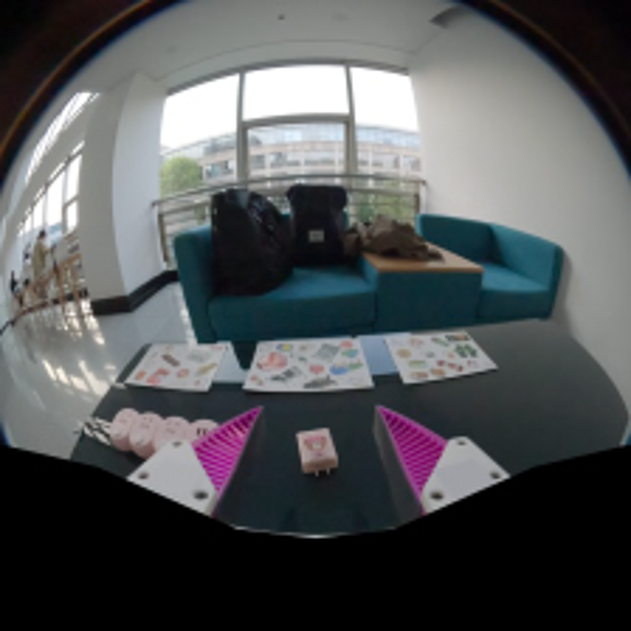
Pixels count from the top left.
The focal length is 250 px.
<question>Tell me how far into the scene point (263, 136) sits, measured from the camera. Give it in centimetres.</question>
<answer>228.0 centimetres</answer>
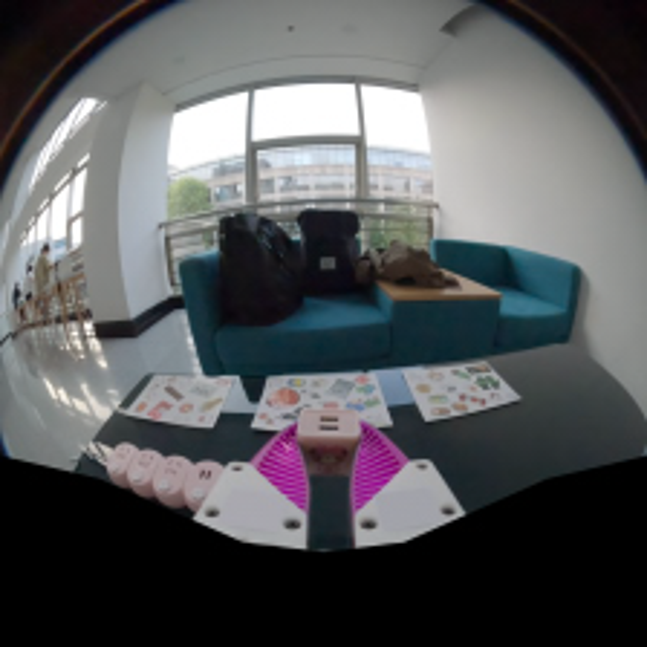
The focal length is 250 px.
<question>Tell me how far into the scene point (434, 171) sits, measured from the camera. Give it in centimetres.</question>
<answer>230.6 centimetres</answer>
